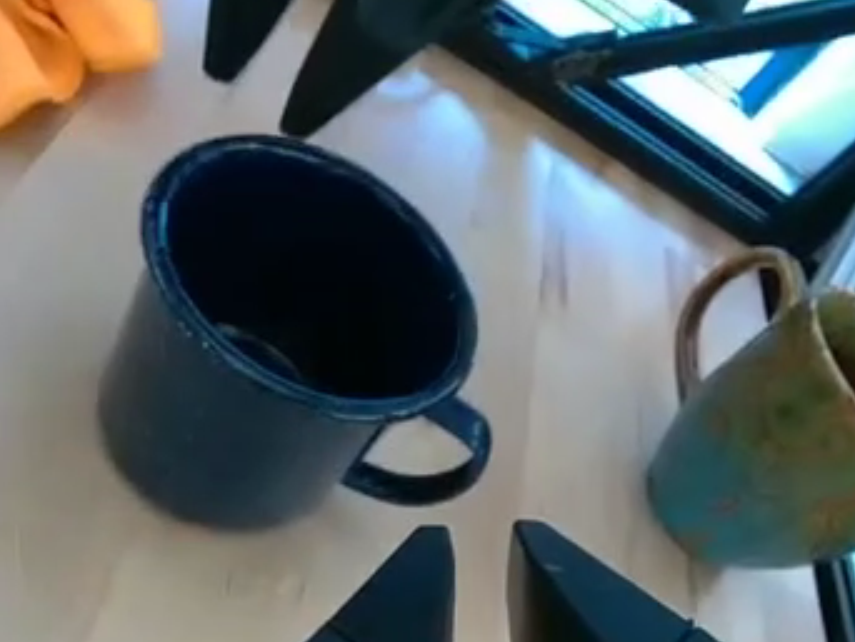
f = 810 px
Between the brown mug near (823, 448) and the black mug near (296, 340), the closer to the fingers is the black mug.
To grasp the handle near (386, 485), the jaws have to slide left.
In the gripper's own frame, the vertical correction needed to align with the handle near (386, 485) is 2.4 inches down.
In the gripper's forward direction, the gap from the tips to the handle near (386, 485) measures 6.2 inches.
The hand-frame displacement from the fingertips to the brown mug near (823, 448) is 6.0 inches to the right, 2.3 inches down and 7.2 inches forward.
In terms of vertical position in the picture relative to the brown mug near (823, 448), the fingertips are further down.
